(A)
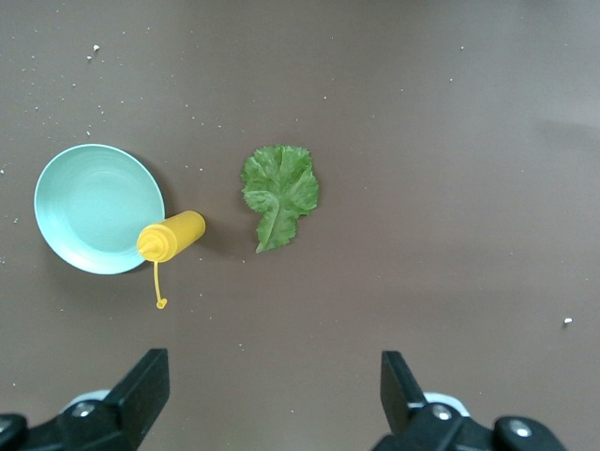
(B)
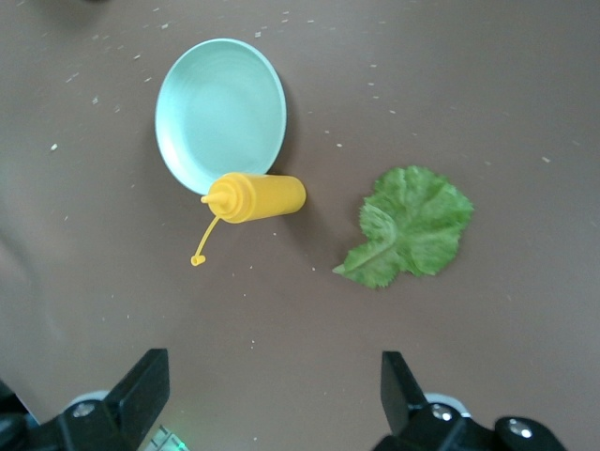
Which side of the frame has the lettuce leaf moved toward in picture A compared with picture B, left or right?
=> left
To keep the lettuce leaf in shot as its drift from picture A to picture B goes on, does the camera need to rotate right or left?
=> right
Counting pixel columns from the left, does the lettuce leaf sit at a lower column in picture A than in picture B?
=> yes
